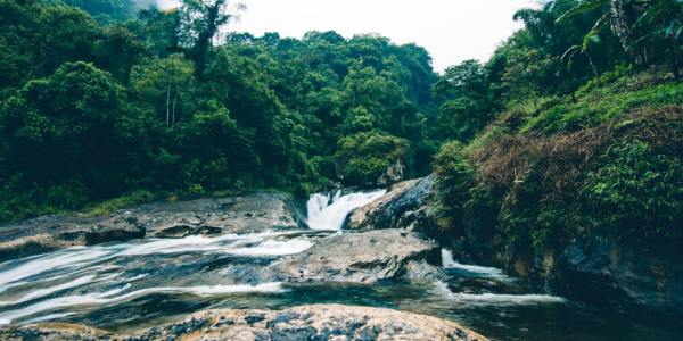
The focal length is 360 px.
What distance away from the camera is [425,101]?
75.9 m

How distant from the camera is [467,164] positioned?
10.8 m

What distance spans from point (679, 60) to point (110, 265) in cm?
1739

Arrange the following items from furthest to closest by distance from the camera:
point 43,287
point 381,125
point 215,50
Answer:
point 381,125 → point 215,50 → point 43,287

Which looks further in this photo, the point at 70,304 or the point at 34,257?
the point at 34,257

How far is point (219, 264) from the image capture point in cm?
974

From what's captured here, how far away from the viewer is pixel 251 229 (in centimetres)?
1548

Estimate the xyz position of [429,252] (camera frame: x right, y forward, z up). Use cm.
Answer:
(239, 985, -223)

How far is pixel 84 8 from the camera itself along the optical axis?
63.2 metres

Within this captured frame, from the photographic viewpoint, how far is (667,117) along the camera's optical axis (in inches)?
260

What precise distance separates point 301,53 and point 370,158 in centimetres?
3893

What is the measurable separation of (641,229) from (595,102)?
5.87m

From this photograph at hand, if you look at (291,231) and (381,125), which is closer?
(291,231)

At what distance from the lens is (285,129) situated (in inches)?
1126

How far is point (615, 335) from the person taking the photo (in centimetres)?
547

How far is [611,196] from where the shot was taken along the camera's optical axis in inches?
249

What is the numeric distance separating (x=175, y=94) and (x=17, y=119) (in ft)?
31.4

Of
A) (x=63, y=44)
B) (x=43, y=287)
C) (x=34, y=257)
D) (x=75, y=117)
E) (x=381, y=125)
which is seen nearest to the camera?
(x=43, y=287)

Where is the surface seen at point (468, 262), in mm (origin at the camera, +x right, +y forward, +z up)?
(3701, 10617, -2672)

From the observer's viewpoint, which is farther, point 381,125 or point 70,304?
point 381,125

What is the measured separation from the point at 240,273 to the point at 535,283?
6755mm

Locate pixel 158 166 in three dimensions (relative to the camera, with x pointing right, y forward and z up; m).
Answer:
(-11.04, 22.00, 0.24)

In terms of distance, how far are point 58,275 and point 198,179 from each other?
13.0 metres
